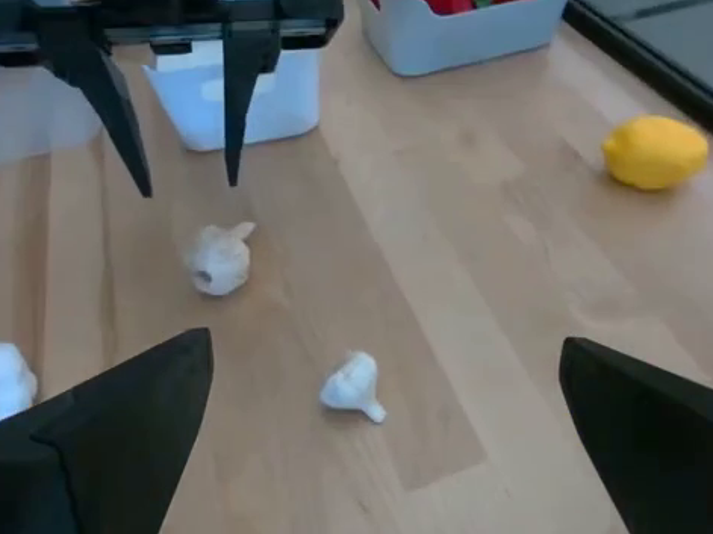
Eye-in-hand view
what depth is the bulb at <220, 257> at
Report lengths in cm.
30.6 cm.
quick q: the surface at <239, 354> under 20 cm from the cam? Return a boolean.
False
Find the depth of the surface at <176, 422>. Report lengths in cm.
8.6 cm.
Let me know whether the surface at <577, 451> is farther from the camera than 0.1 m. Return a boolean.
True
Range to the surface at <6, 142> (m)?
0.420 m.
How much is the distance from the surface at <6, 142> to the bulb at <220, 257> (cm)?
26.9 cm.
